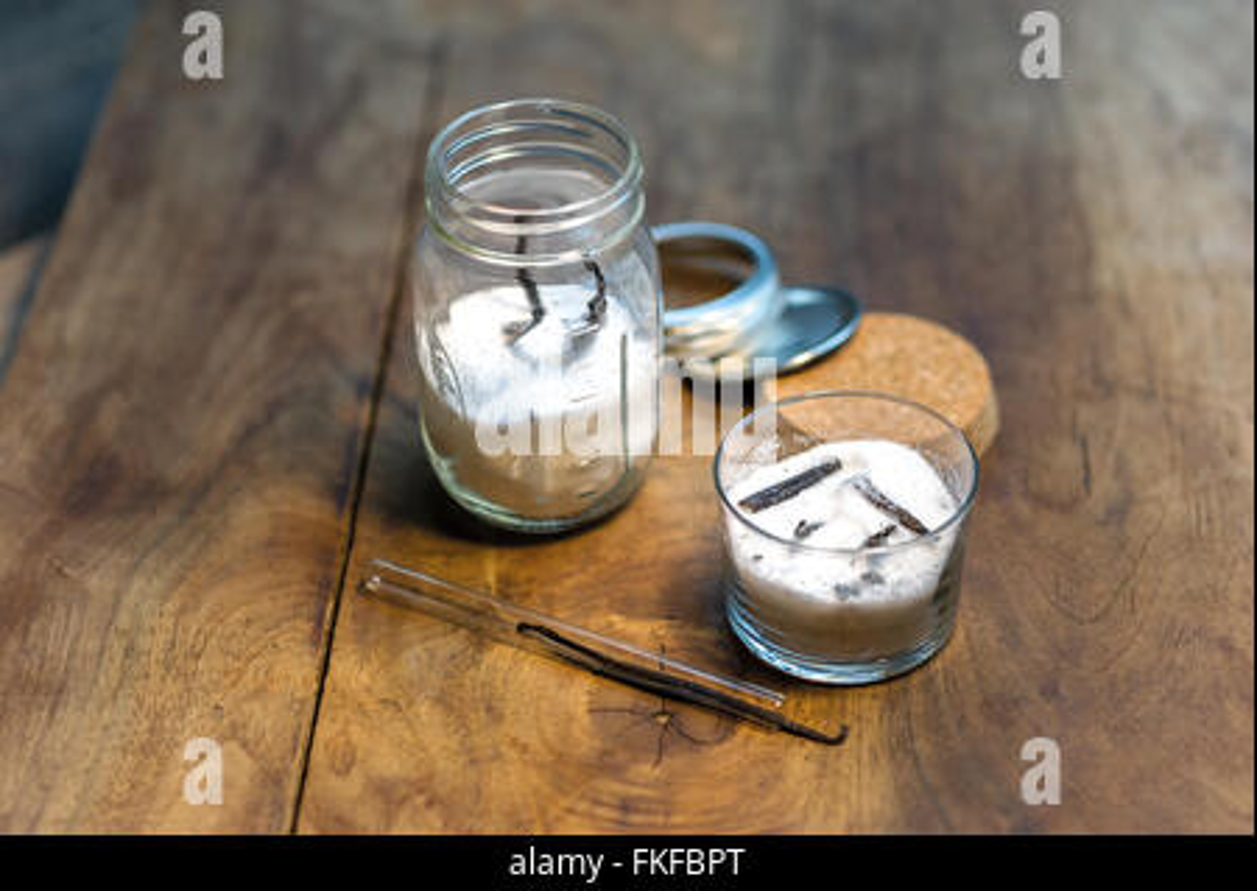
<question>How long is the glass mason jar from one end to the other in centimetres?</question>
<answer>14.0 cm or so.</answer>
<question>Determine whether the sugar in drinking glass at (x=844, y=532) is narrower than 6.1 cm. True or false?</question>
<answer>False.</answer>
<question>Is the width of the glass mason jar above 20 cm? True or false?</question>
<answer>False.</answer>
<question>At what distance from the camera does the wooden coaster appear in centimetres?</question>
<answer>About 82.0 cm.</answer>
